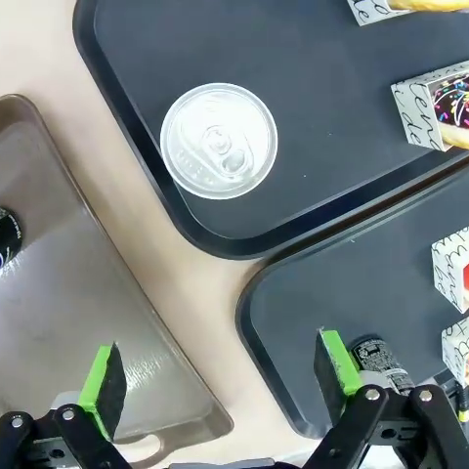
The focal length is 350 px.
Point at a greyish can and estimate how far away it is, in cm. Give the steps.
Pixel: (219, 142)
Endpoints: (160, 141), (277, 141)
Size in the image = 277 - 160 = 117 px
Real size: about 5.0 cm
Distance from the camera = focal length * real size / size in the image = 350 * 5.0 / 117 = 15.0 cm
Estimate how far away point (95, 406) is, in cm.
11.2
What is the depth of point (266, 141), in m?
0.15
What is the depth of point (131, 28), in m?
0.23
